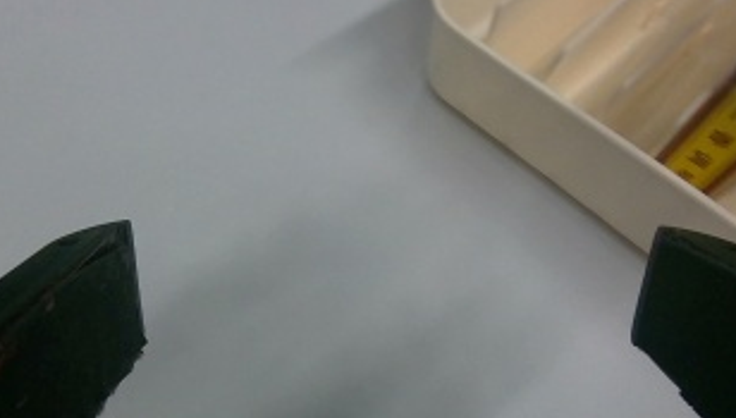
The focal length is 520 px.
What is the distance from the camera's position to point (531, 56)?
0.265 meters

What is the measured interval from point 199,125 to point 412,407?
0.157m

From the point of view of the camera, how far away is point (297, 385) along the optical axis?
18.6cm

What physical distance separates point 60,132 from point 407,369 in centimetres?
18.9

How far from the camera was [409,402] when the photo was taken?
18.7cm

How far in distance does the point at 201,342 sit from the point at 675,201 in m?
0.178

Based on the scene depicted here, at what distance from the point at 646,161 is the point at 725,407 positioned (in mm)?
125

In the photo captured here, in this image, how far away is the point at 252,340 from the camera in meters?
0.193

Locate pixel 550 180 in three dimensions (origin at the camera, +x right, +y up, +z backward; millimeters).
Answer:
(80, 12, -233)

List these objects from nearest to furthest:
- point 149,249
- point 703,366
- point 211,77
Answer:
point 703,366 → point 149,249 → point 211,77

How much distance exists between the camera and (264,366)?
0.619 feet

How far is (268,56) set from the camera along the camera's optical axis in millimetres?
269

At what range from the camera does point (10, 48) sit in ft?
0.845

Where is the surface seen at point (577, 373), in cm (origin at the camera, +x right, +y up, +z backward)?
(7.9, -6.2, -19.8)

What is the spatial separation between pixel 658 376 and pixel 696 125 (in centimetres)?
9.5

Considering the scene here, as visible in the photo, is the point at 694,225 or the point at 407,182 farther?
the point at 407,182

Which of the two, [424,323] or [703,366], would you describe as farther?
[424,323]

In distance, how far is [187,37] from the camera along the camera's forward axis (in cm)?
27.2

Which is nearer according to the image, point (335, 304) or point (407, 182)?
point (335, 304)

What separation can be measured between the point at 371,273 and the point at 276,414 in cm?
6.6

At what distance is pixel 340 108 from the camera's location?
10.03 inches

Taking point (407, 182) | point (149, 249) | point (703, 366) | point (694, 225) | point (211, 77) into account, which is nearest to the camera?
point (703, 366)

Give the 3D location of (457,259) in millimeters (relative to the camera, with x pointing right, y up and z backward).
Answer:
(37, -21, -218)
